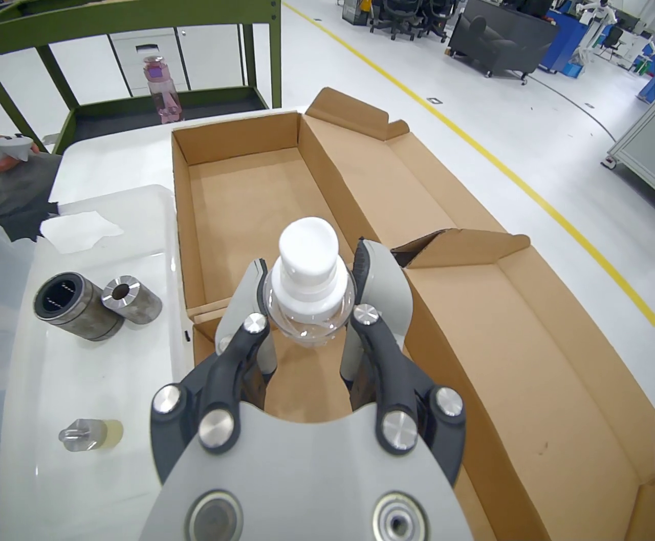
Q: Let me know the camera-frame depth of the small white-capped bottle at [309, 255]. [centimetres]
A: ~8.0 cm.
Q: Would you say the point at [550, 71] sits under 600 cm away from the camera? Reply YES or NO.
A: YES.
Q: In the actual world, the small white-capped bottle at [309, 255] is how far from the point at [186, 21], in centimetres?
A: ~73.0 cm.
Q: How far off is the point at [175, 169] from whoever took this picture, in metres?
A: ~0.336 m.
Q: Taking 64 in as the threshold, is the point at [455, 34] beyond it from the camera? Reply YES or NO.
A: YES.
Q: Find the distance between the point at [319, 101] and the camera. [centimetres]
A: ~42.2 cm.
